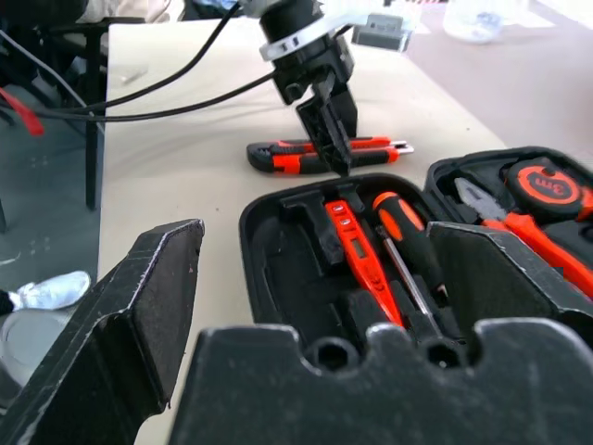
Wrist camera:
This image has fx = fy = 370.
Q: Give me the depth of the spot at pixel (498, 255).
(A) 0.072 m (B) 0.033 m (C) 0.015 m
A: (A)
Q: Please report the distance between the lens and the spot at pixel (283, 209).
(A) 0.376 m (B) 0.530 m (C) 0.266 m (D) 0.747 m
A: (C)
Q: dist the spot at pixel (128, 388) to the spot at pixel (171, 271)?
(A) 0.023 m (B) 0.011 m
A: (A)
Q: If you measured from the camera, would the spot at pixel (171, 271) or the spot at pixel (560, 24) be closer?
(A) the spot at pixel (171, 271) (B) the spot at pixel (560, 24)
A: (A)
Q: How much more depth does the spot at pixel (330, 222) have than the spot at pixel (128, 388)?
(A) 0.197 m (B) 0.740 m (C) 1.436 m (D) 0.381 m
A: (A)
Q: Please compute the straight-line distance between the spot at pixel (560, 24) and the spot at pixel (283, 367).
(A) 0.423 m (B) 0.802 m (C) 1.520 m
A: (B)
